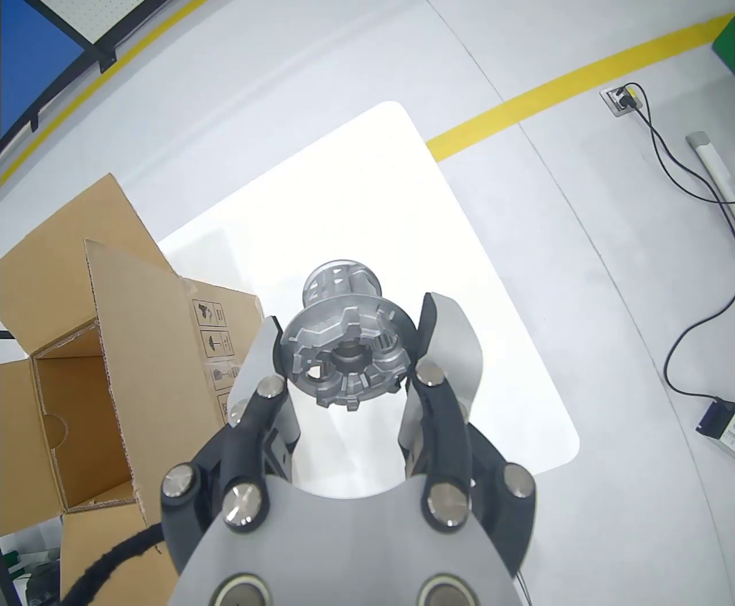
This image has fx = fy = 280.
Tell me how far into the scene the cardboard box at (111,277) sits, measured from the camera. No need to be exact. Answer in a sentence.
Answer: From the lens, the cardboard box at (111,277) is about 210 mm away.
How far off is the table at (505,356) from whoever took this picture? No need to be exact. Answer in a sentence.
Answer: The camera's distance to the table at (505,356) comes out to 370 mm.
Can you tell how far pixel (291,93) is from the camera? No need to be exact. Answer in a sentence.
Answer: The range from the camera to pixel (291,93) is 1258 mm.
Compare the depth of pixel (514,25) and pixel (270,338); which is closer to the camera? Answer in a sentence.
Answer: The nearer to the camera, of pixel (514,25) and pixel (270,338), is pixel (270,338).
